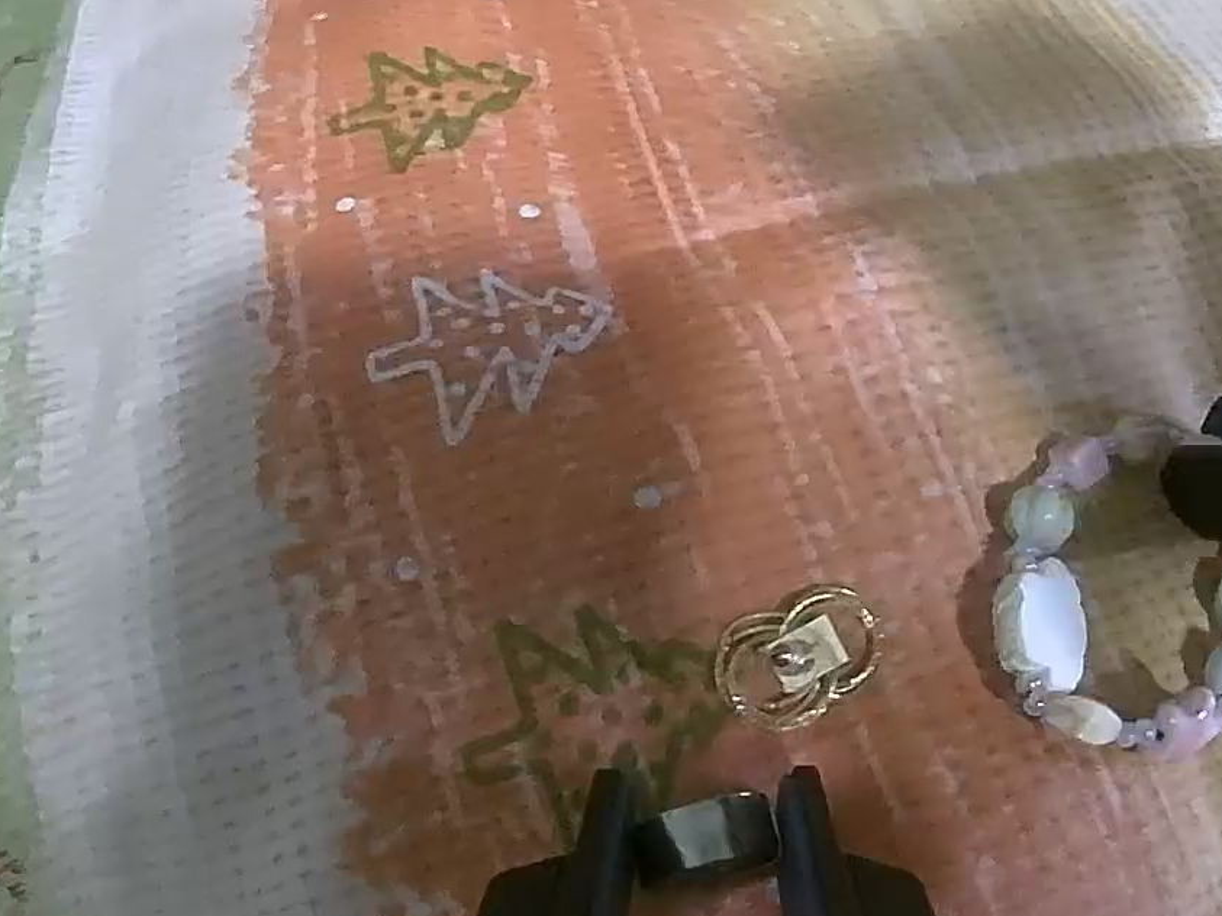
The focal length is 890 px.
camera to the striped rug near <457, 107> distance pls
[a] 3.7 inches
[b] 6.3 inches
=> [b]
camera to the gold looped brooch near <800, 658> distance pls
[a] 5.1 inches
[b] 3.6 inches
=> [a]
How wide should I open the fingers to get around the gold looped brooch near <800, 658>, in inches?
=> 0.7 inches
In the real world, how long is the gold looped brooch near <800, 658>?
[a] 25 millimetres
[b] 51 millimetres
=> [a]
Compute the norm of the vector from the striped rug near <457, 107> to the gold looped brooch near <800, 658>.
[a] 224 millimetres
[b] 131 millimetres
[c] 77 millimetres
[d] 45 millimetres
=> [b]
